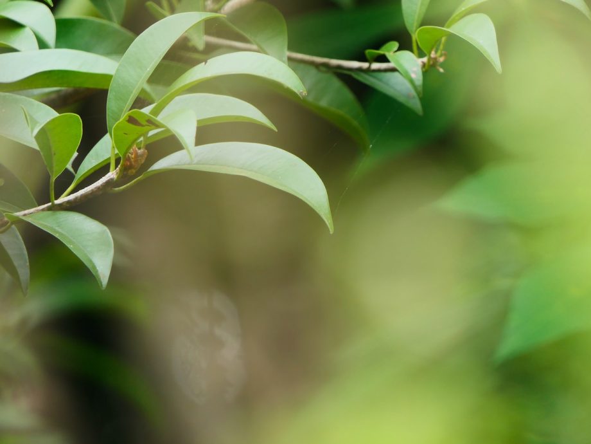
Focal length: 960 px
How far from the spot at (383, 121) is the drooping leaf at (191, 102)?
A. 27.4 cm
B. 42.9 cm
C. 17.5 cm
A.
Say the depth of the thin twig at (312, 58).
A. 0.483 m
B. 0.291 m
A.
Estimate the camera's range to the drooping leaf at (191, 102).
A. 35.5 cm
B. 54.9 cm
A.
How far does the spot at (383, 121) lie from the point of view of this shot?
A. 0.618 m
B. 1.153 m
A.
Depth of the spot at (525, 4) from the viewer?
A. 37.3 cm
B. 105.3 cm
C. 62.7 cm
C.
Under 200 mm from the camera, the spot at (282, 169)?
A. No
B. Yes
A.
